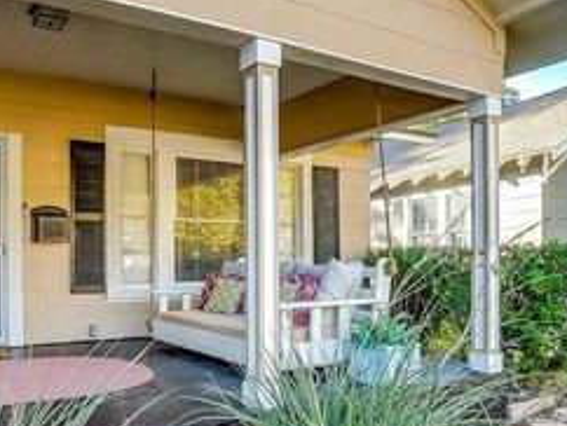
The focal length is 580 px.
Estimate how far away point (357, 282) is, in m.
4.973
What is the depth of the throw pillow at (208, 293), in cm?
611.1
